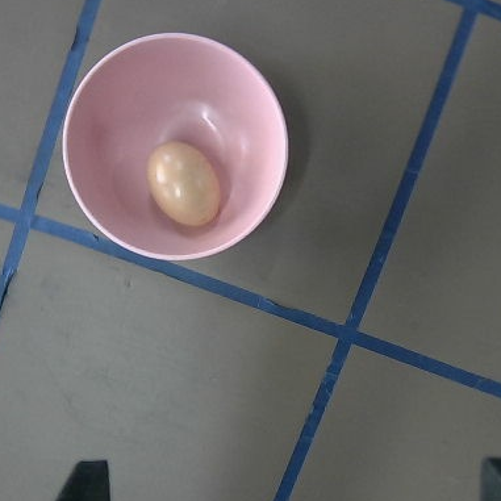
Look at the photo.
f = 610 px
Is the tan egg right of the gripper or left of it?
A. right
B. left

B

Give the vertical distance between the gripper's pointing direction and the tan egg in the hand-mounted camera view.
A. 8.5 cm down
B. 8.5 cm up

B

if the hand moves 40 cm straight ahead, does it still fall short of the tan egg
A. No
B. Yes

A

